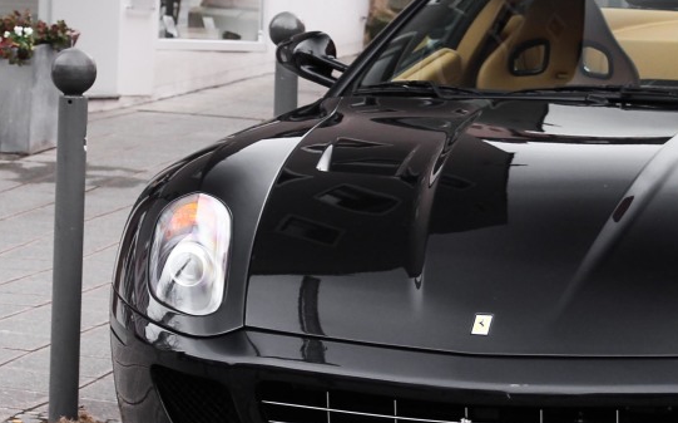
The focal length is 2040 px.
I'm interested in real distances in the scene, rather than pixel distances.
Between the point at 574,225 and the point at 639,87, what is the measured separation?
1.12m

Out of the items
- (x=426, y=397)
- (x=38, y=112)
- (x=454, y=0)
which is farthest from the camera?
(x=38, y=112)

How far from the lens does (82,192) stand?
17.8 feet

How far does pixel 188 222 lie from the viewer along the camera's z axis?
15.9ft

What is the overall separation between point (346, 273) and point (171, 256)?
455 millimetres

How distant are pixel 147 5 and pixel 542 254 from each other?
8868 millimetres

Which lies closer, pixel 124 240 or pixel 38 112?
pixel 124 240

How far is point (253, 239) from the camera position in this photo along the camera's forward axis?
474 centimetres

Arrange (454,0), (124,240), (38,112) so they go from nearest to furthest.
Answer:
(124,240), (454,0), (38,112)

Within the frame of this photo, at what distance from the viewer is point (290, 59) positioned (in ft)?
20.5

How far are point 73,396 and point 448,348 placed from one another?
5.12 feet

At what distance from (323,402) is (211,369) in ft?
0.87

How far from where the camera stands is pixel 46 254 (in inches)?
334

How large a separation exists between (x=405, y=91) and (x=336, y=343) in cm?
150

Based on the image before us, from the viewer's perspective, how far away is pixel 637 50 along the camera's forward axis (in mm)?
5936

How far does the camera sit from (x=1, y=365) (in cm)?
637

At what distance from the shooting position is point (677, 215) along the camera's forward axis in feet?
15.3

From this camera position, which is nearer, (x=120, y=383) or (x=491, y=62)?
(x=120, y=383)

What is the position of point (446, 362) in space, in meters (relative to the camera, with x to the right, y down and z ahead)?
(0.23, 0.32, 4.36)

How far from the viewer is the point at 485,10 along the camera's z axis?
19.9 feet

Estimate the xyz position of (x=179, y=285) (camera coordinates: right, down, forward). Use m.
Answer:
(-0.37, 0.17, 4.71)

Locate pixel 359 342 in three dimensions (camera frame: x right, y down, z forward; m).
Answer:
(0.04, 0.28, 4.43)

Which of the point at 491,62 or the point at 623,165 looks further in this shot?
the point at 491,62
